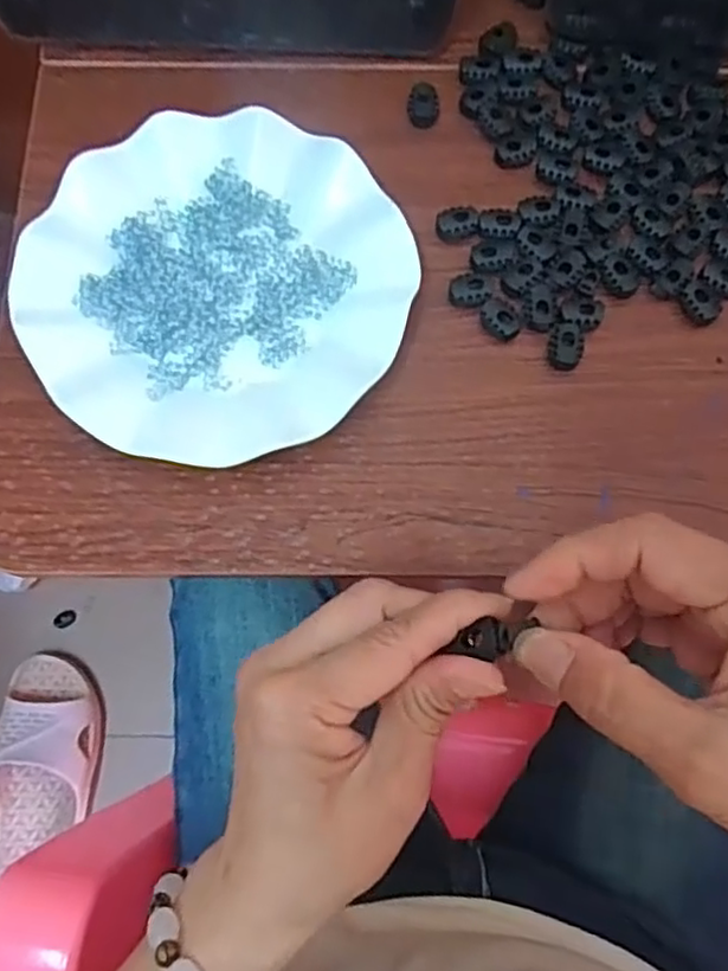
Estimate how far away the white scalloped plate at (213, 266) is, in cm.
36.4
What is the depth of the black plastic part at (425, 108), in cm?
41.0
